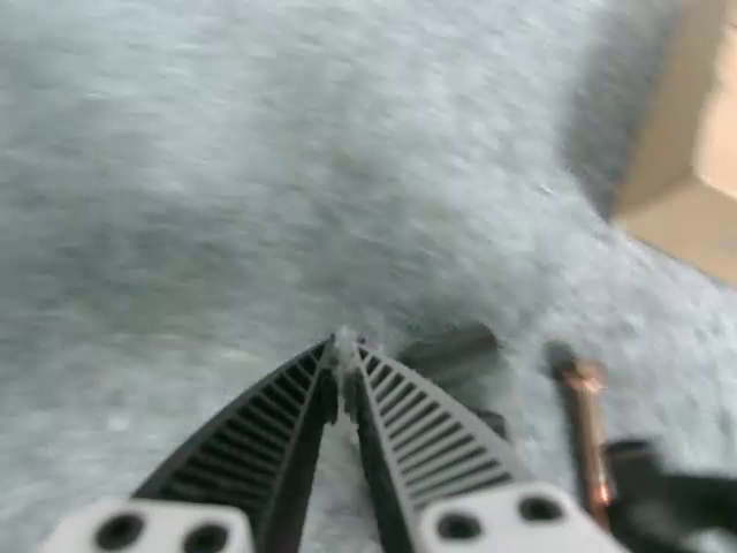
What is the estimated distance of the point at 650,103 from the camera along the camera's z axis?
254 mm

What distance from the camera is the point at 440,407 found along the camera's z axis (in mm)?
101

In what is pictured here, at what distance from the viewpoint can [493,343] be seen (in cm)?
19.2

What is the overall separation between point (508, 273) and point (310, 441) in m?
0.133

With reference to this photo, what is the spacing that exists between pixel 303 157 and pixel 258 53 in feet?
0.168

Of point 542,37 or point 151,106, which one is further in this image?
point 542,37

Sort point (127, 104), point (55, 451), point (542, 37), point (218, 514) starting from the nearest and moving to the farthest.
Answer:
point (218, 514) → point (55, 451) → point (127, 104) → point (542, 37)

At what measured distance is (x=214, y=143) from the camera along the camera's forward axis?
20.9 cm

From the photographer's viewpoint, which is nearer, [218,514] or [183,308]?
[218,514]

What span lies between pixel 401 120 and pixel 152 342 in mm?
135

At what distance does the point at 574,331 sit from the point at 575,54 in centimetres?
13.7

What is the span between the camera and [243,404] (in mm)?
104

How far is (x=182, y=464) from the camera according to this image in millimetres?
86

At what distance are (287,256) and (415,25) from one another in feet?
0.416

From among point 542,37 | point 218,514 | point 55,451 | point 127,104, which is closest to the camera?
point 218,514

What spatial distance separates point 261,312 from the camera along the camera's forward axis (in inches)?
7.63

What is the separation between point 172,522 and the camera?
70 mm

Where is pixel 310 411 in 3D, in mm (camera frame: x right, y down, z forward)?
(-12, 28, 108)

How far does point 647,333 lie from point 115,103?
236 mm

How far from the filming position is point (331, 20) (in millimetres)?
234

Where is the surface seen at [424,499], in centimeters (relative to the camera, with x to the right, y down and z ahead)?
(0.8, 3.4, 7.9)

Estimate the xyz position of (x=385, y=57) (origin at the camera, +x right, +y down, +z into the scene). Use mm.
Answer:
(7, -98, 234)
